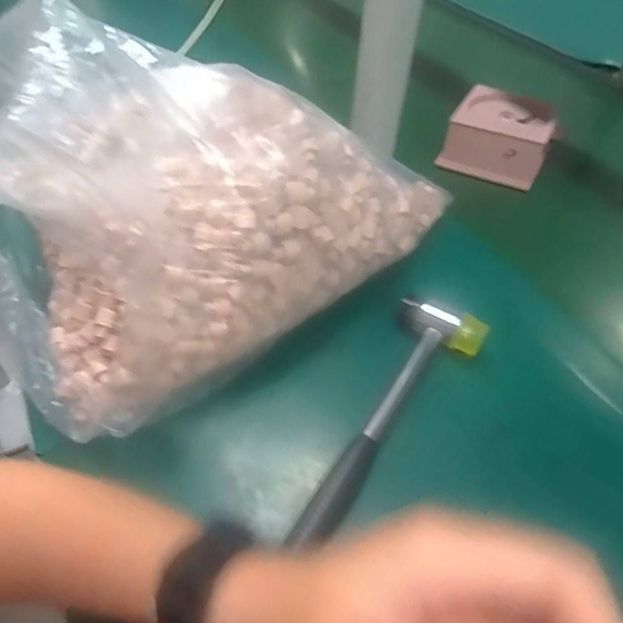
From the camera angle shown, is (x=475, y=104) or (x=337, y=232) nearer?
(x=337, y=232)

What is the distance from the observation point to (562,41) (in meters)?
0.91

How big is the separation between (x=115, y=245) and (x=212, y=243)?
7.5 centimetres

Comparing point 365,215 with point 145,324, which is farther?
point 365,215

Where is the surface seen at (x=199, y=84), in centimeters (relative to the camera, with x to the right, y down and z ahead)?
(-8.3, -16.5, 36.5)

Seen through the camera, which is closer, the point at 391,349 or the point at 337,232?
the point at 337,232

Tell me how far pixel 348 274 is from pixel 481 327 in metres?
0.11

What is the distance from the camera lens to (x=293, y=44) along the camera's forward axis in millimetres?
2004

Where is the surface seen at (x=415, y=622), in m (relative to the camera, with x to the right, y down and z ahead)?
(0.030, 0.090, 0.140)

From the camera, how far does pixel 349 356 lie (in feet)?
1.41

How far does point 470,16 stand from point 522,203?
315mm

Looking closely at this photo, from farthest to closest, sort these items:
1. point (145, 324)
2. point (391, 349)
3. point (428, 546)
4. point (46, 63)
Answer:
point (391, 349)
point (145, 324)
point (46, 63)
point (428, 546)

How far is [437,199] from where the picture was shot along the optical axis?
511 mm

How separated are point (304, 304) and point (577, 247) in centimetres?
67.2

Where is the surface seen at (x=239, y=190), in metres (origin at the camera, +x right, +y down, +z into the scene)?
(-0.050, -0.080, 0.332)

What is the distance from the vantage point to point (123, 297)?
0.34 metres

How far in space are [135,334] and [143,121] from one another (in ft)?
0.46

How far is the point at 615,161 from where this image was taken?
823mm

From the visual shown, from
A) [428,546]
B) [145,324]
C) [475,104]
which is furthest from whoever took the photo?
[475,104]

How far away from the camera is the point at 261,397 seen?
15.61 inches

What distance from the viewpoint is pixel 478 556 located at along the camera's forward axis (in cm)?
14.1

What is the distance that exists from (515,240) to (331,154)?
0.65 metres

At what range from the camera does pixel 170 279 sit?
33.8 cm
